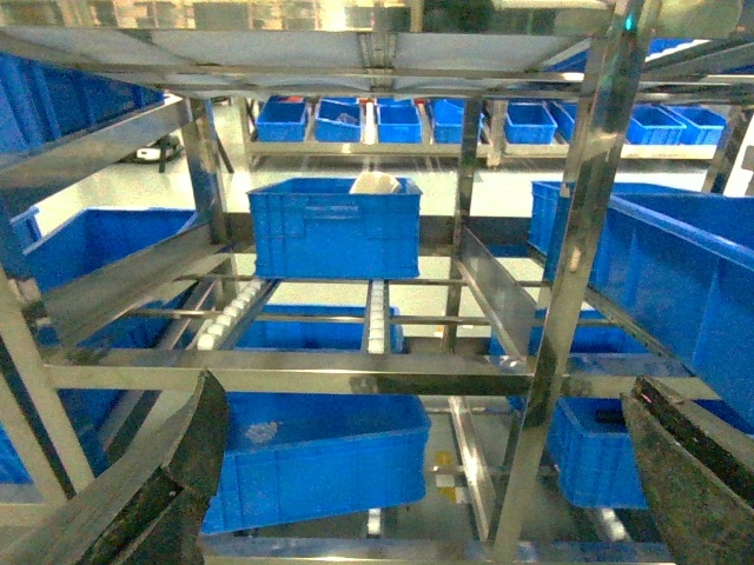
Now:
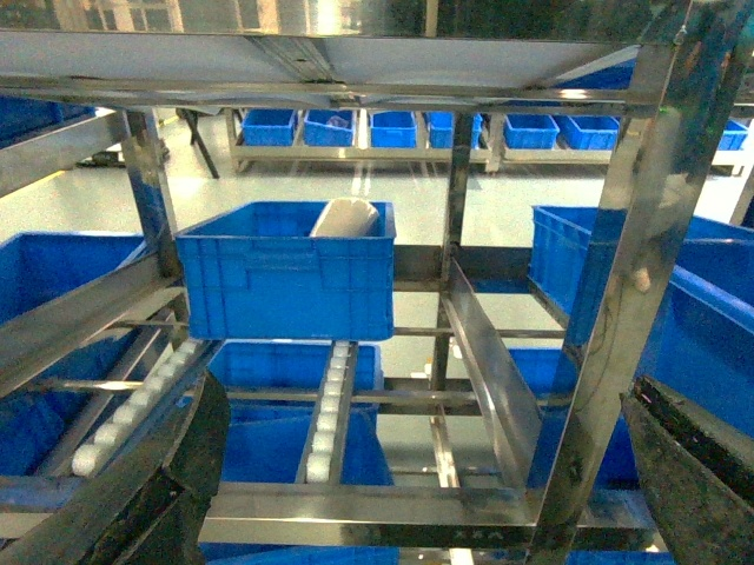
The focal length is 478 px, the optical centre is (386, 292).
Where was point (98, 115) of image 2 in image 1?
[167, 103]
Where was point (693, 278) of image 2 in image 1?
[648, 210]
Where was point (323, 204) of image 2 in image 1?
[351, 180]
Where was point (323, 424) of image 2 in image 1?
[374, 326]
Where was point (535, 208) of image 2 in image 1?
[534, 183]
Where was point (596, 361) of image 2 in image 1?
[571, 240]
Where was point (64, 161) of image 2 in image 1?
[148, 138]
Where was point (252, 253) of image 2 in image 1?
[309, 207]
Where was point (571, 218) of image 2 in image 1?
hidden
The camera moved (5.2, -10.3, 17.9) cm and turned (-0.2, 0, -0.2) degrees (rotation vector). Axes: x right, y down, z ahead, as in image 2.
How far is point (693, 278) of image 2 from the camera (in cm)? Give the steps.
Match in image 1: (648, 210)
Lens distortion: small
Corrected for the turn = (648, 210) rotated by (0.2, 0, 0.2) degrees = (648, 209)
Disparity in y = 209 - 278 = -69 px
Pixels from centre = 209 - 292 = -83 px
Depth = (focal length * move down - pixels from centre * move ahead) / disparity = (478 * (-10.3) - (-83) * 17.9) / (-69) = (-4923.4 - (-1485.7)) / (-69) = -3437.7 / (-69) = 49.8 cm
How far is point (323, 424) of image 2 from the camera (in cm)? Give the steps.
Match in image 1: (374, 326)
Lens distortion: small
Corrected for the turn = (374, 326) rotated by (0.2, 0, 0.2) degrees = (374, 324)
Disparity in y = 324 - 424 = -100 px
Pixels from centre = 324 - 292 = 32 px
Depth = (focal length * move down - pixels from centre * move ahead) / disparity = (478 * (-10.3) - 32 * 17.9) / (-100) = (-4923.4 - 572.8) / (-100) = -5496.2 / (-100) = 55.0 cm
